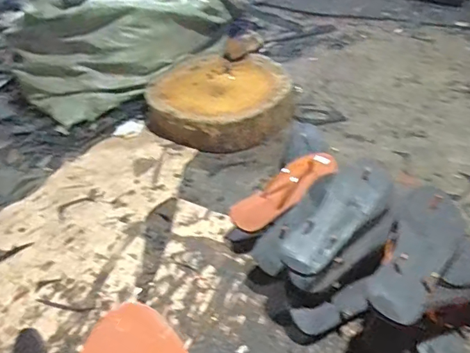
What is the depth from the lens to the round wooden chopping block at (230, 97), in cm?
119.2
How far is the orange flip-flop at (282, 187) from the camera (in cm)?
85.5
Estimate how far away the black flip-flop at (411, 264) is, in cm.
63.6
